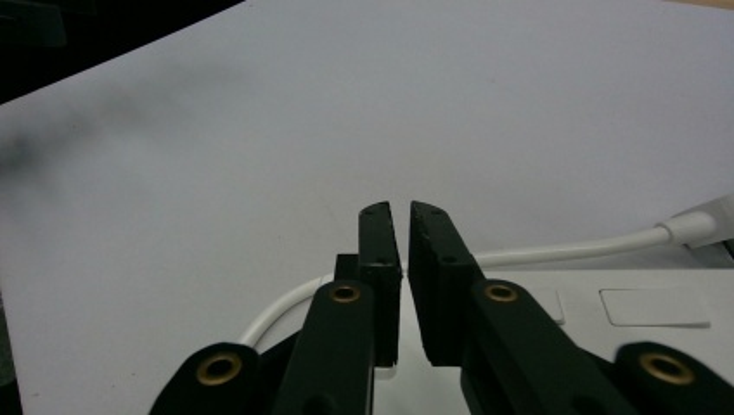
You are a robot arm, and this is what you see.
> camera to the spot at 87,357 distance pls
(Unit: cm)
The camera is 18 centimeters from the spot at 87,357.
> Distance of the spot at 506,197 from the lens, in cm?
About 20 centimeters.
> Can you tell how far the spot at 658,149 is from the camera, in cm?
Depth: 21 centimeters.
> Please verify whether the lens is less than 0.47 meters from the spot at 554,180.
yes
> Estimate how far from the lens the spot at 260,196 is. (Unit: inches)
Somewhere near 9 inches.
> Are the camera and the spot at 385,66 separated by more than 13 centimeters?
yes
